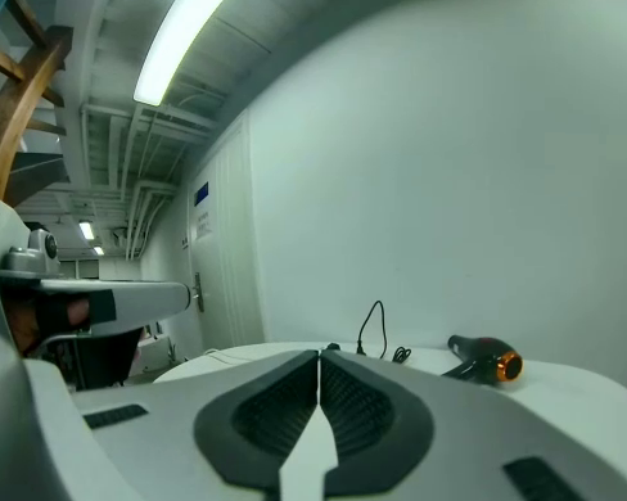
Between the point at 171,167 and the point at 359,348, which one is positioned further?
the point at 171,167

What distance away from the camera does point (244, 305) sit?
3.102ft

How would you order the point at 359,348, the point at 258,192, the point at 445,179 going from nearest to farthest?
1. the point at 445,179
2. the point at 359,348
3. the point at 258,192

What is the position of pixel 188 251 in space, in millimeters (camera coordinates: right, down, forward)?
(-998, 1, 1403)

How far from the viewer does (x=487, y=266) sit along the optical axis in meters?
0.381

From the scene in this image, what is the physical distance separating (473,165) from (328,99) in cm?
58.0

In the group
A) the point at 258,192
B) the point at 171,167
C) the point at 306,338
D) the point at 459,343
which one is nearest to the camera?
the point at 459,343

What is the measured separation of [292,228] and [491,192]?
65.5cm

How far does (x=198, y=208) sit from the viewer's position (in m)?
1.283

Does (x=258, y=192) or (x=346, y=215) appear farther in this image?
(x=258, y=192)

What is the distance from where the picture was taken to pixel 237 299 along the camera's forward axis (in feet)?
3.234

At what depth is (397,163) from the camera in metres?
0.517

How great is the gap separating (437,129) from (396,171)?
17.6 centimetres

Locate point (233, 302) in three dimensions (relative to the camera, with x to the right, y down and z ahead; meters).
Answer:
(-0.445, 0.286, 1.011)

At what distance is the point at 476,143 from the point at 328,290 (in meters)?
0.634

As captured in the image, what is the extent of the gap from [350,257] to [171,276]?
1923 mm

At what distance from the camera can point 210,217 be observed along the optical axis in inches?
46.00

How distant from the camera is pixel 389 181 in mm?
533

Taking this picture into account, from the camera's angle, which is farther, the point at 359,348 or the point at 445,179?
the point at 359,348

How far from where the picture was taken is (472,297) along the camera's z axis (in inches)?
15.72

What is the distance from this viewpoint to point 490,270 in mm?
377

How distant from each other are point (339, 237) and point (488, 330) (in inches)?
20.10

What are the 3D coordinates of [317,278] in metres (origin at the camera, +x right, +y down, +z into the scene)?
(0.016, 0.098, 0.682)
